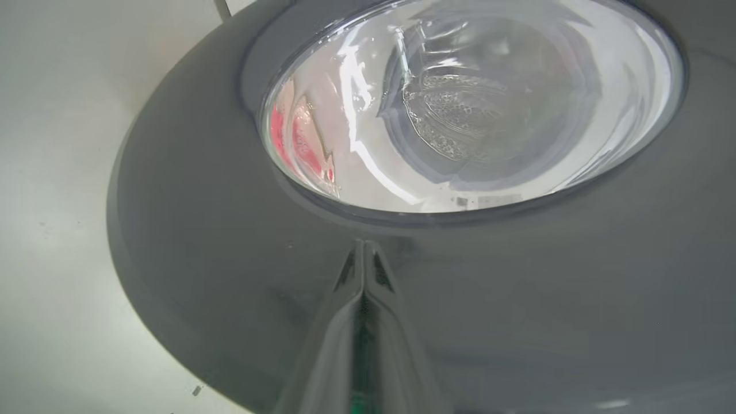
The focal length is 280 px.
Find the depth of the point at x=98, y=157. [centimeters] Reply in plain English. I'd say 37.2 cm.
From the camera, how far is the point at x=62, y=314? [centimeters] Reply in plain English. The camera is 33.6 cm from the point at x=62, y=314.
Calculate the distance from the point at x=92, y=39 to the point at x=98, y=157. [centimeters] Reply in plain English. Looks like 16.7 cm.
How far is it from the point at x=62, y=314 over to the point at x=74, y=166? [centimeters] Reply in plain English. The distance is about 19.3 cm.
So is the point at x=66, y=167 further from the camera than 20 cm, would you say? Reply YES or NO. YES.
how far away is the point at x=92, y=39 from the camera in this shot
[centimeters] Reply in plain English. Roughly 36.0 cm.
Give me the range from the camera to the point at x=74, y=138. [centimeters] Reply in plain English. About 34.6 cm.
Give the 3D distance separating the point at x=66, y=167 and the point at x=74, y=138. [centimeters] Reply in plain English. About 4.0 cm apart.
